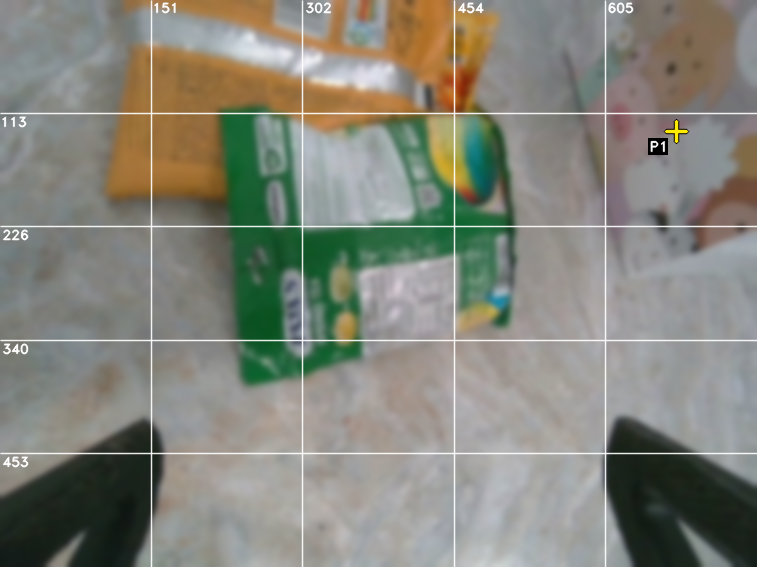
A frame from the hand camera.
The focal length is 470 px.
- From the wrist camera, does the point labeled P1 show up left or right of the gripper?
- Right.
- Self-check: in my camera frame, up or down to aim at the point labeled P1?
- Up.
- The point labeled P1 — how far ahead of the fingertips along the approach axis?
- 23.7 cm.
